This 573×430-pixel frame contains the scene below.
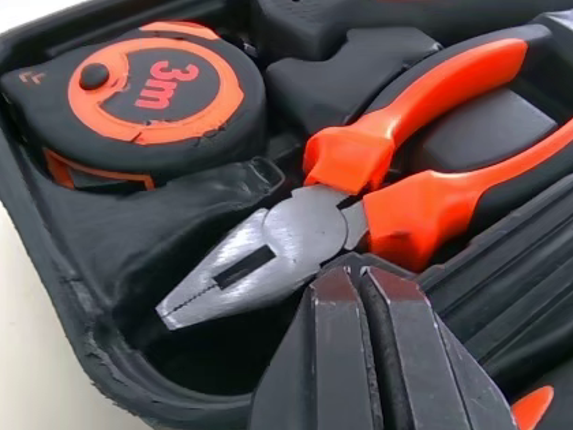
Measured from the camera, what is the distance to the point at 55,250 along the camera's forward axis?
0.108 meters

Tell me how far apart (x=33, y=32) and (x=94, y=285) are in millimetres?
87

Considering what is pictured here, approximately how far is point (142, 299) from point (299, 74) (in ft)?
0.260

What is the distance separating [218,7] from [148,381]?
0.411 ft

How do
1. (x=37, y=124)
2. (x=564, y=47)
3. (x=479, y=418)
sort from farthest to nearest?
(x=564, y=47)
(x=37, y=124)
(x=479, y=418)

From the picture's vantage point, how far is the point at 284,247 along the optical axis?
0.114 meters

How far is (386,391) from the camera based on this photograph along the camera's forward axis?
62 millimetres

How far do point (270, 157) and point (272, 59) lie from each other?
1.68 inches

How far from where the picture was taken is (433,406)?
5.8cm

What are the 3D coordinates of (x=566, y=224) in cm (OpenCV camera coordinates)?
(6.1, 0.2, 11.4)

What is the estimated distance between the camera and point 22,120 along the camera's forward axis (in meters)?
0.138

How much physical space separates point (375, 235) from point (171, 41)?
0.082 m

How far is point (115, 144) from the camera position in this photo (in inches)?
5.13

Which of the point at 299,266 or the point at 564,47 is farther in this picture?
the point at 564,47

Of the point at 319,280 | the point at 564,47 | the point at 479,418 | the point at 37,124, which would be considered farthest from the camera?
the point at 564,47

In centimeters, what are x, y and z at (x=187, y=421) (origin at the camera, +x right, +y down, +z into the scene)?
(-1.6, 3.4, 8.6)

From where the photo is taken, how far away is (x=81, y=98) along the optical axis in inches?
5.47

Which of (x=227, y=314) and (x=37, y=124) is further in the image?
(x=37, y=124)

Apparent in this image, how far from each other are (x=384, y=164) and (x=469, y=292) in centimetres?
4.1

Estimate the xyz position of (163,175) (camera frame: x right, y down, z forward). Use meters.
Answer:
(-0.029, -0.009, 0.129)

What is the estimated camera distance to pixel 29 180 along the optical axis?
0.397 ft

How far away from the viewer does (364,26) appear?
16.6cm

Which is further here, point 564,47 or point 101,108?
point 564,47
